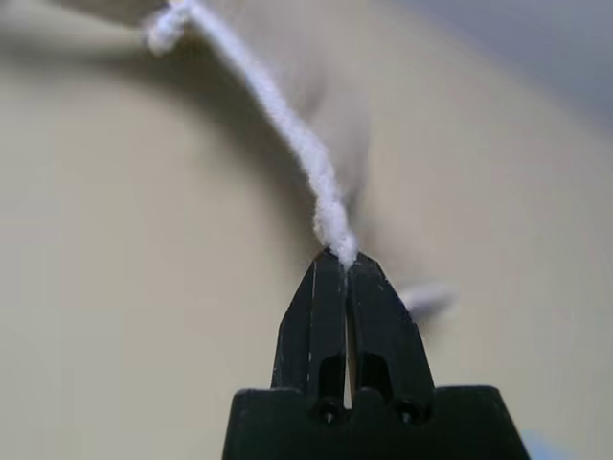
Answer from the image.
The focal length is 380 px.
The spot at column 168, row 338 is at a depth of 0.256 m.
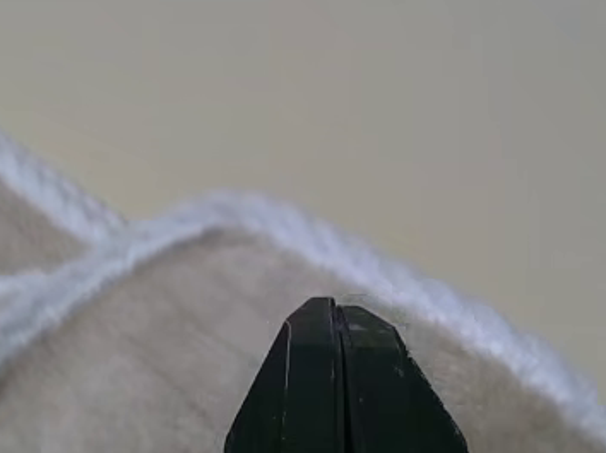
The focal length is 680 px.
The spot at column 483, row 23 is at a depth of 0.327 m.
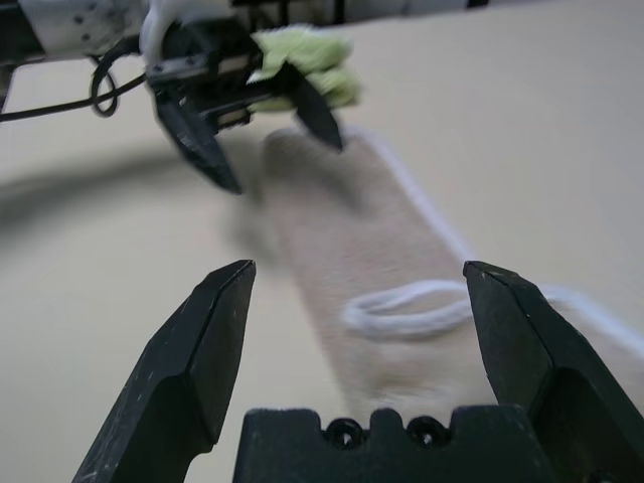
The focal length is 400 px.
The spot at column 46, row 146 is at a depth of 0.370 m.
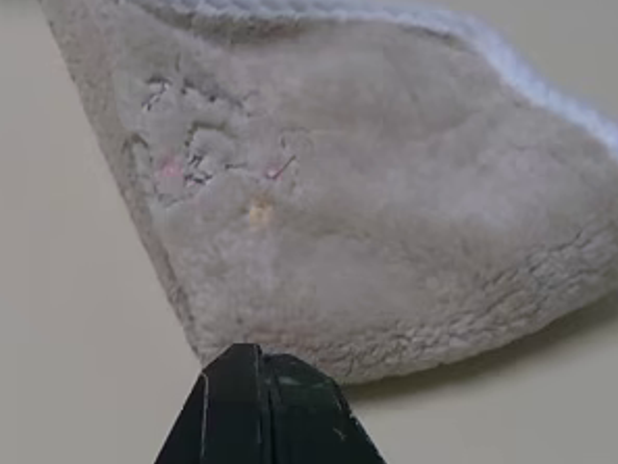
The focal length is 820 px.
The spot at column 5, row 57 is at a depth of 0.288 m.
